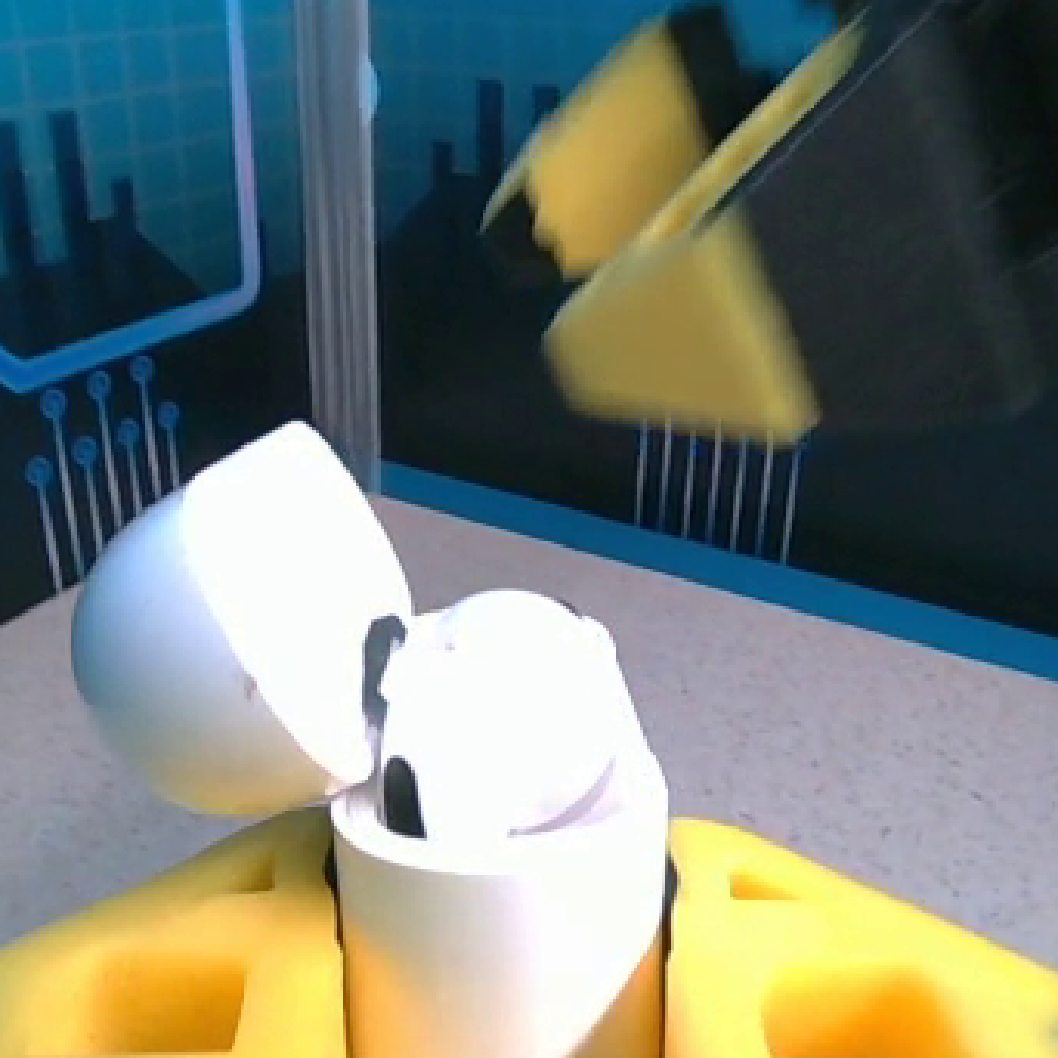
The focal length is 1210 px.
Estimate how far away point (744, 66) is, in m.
0.272
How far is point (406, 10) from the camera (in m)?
0.835
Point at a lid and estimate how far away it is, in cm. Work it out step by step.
Position in the image: (233, 601)
Opposite edges: (166, 499), (341, 791)
Apparent span = sqrt((341 - 166)^2 + (791 - 499)^2) = 340 px
True span ≈ 2.2 cm
Distance = focal length * true span / apparent span = 1210 * 2.2 / 340 = 7.8 cm
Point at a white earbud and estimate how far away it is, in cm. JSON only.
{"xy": [508, 716], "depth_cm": 7.5}
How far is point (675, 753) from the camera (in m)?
0.626
